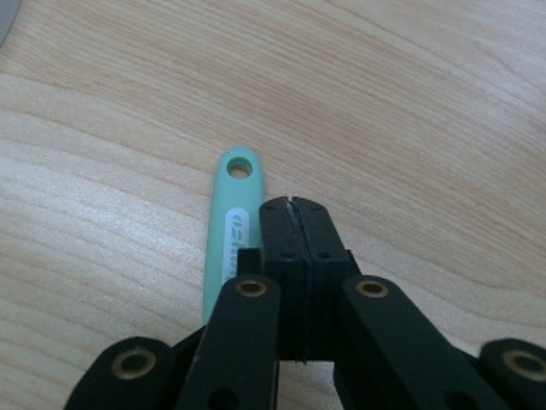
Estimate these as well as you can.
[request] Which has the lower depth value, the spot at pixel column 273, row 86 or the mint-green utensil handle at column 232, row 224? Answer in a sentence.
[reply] The nearer to the camera, of the spot at pixel column 273, row 86 and the mint-green utensil handle at column 232, row 224, is the mint-green utensil handle at column 232, row 224.
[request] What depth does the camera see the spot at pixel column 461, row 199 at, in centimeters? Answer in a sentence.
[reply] Measured from the camera, the spot at pixel column 461, row 199 is 12.9 cm away.
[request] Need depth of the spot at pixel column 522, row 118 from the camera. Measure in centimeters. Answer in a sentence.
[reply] The distance between the lens and the spot at pixel column 522, row 118 is 14.5 cm.
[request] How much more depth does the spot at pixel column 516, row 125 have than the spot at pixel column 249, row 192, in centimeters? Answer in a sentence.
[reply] The spot at pixel column 516, row 125 is more remote from the camera than the spot at pixel column 249, row 192 by 4.7 cm.
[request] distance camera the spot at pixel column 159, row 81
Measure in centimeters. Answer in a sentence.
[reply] The camera is separated from the spot at pixel column 159, row 81 by 13.2 cm.
